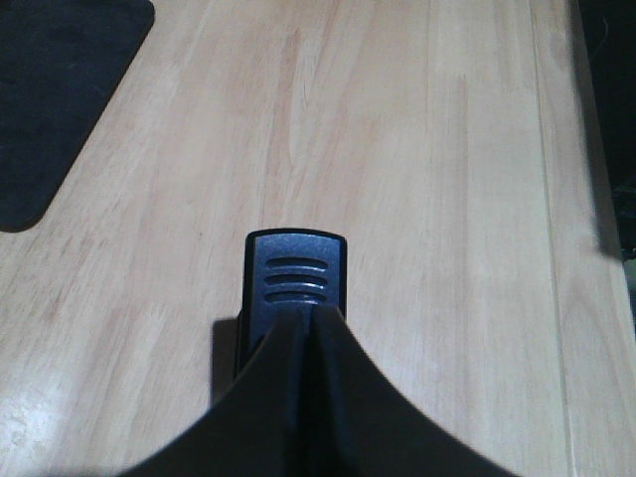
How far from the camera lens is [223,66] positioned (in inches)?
11.81

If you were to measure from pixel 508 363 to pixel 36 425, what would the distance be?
0.202m

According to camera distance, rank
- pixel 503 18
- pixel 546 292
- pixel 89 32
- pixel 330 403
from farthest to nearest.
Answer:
pixel 503 18
pixel 89 32
pixel 546 292
pixel 330 403

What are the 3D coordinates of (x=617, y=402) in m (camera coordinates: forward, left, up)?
(0.225, -0.142, -0.084)

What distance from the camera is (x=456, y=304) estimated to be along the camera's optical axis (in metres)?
0.240

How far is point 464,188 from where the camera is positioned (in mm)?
275

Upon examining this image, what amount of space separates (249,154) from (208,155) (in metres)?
0.022

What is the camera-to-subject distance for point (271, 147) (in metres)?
0.273

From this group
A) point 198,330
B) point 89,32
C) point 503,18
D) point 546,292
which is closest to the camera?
point 198,330

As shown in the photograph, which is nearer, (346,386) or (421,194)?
(346,386)

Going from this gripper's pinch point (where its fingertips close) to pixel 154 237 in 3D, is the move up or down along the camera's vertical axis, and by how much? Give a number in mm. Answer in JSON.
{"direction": "up", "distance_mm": 21}

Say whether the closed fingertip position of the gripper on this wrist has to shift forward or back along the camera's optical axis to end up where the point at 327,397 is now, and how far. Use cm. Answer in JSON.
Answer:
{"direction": "back", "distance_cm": 4.0}

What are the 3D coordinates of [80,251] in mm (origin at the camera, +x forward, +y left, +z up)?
(230, 104, -16)

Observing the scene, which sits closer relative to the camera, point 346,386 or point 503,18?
point 346,386

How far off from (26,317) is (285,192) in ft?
0.431

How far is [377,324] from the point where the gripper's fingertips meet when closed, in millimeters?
117

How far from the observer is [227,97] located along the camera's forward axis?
0.287 meters

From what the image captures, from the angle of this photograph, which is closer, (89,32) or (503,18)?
(89,32)

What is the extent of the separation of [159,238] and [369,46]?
0.189 metres

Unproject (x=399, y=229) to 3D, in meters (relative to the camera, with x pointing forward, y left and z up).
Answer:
(0.257, -0.049, -0.006)

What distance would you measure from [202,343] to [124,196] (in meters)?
0.085

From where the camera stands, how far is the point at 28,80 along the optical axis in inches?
10.46

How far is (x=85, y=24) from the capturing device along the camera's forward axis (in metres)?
0.292

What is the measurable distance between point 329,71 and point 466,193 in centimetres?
11.4

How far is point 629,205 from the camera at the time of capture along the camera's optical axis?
28.1 cm

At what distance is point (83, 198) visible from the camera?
0.798 feet

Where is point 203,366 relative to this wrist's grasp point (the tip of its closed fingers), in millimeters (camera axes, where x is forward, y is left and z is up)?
(91, 44, -33)
